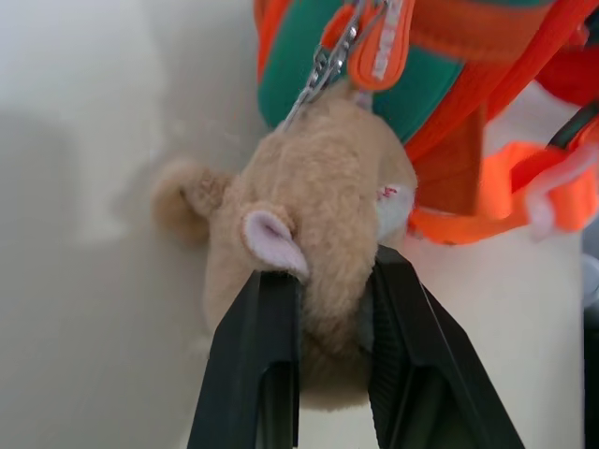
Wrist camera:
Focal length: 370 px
(1) Between the small beige plush animal charm @ (323, 225) and point (218, 341), what's the distance? Measure in mm. Tell me briefly.
Solution: From the small beige plush animal charm @ (323, 225) to point (218, 341) it is 30 mm.
(2) What's the straight distance from point (327, 409) over to point (314, 128)? Measure in mm. Tell me briefly.
Solution: The 3D distance between point (327, 409) and point (314, 128) comes to 65 mm.
(3) Has the small beige plush animal charm @ (323, 225) got more than 200 mm of space between it and the camera? True or false?
Solution: false
(4) I need to know which is nearer the camera, point (365, 336) or point (158, 151). Tell me briefly.
Solution: Of point (365, 336) and point (158, 151), the lower depth value goes to point (365, 336).
(5) If I'm looking through this camera, how far away is point (352, 221)? Measure in mm. Tell me briefly.
Solution: In camera coordinates, point (352, 221) has a depth of 76 mm.
(6) Say the depth of point (218, 341). Measure in mm. Tell me briefly.
Solution: In camera coordinates, point (218, 341) has a depth of 64 mm.
